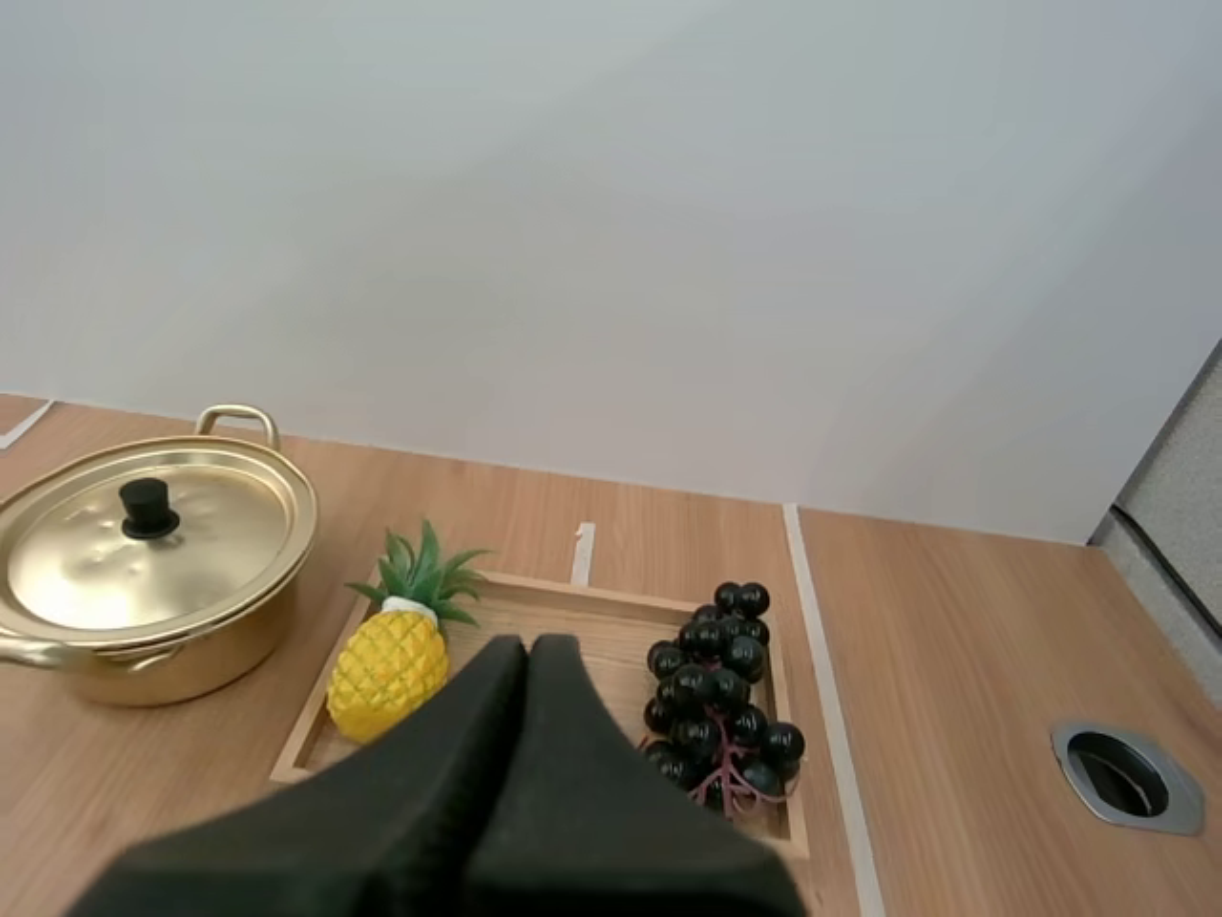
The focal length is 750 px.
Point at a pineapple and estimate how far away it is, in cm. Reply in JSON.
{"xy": [392, 667], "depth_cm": 36.2}
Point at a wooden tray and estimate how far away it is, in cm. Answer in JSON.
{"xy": [617, 625], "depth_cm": 47.9}
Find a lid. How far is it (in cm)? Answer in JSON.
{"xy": [155, 539], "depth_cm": 39.4}
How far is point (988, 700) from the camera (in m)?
0.477
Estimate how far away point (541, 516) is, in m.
0.571
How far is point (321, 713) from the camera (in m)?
0.389
